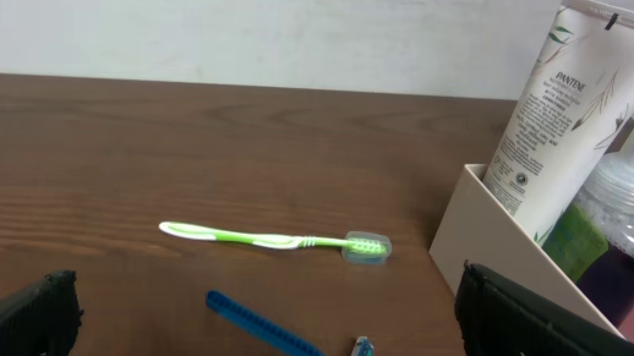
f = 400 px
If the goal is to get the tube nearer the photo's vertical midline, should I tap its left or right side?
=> right
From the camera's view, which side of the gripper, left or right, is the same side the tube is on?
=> right
